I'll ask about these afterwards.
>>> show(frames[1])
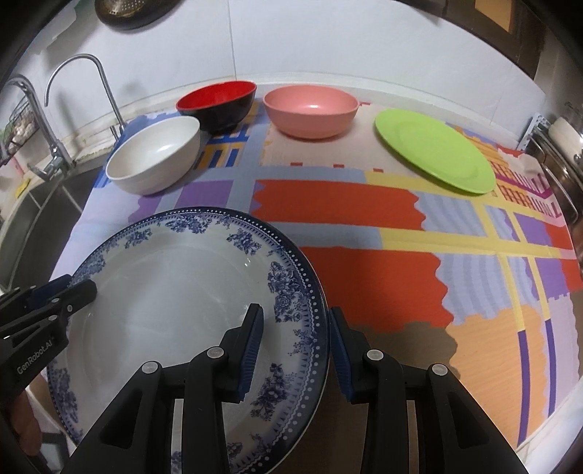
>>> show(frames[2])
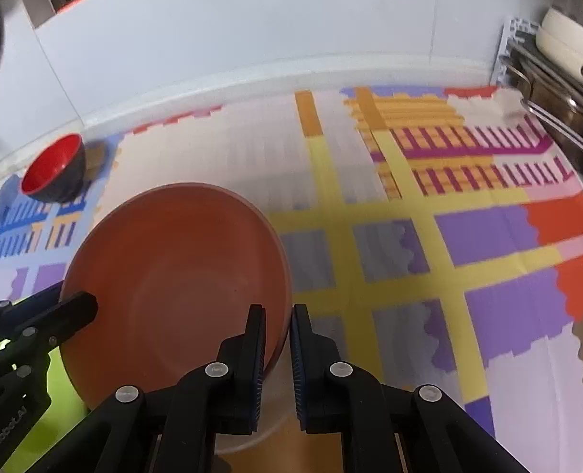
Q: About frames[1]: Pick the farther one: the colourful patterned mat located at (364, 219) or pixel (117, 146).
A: pixel (117, 146)
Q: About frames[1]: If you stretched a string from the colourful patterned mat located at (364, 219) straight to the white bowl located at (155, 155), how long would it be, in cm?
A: 27.6
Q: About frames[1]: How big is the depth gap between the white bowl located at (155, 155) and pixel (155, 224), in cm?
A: 7.8
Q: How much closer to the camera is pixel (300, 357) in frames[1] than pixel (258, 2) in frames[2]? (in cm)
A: 18.2
